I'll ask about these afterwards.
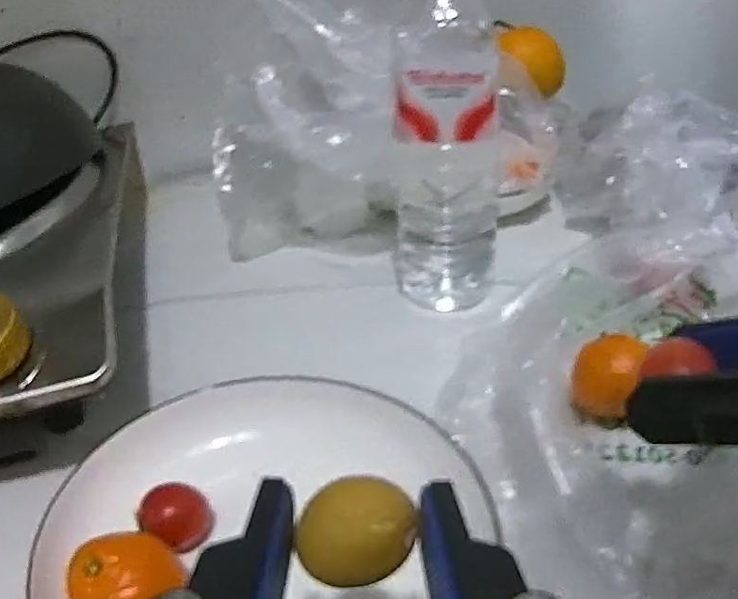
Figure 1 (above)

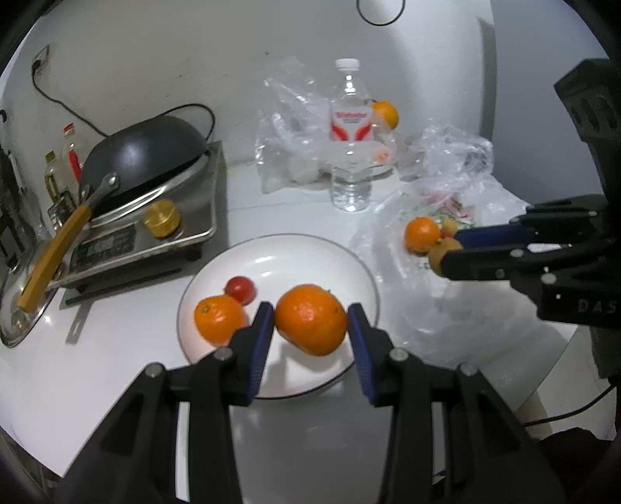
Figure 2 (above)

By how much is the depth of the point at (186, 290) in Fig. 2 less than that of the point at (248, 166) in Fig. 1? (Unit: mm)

192

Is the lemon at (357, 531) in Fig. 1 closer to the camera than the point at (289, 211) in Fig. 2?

yes

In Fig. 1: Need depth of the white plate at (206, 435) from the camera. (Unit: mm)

249

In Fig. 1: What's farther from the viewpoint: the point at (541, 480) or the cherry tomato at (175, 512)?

point at (541, 480)

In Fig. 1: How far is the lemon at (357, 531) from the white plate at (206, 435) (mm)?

158

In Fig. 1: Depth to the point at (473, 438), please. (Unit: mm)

255

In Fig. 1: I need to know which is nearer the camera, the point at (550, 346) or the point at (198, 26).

point at (550, 346)

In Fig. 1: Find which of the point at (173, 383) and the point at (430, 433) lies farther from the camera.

point at (173, 383)

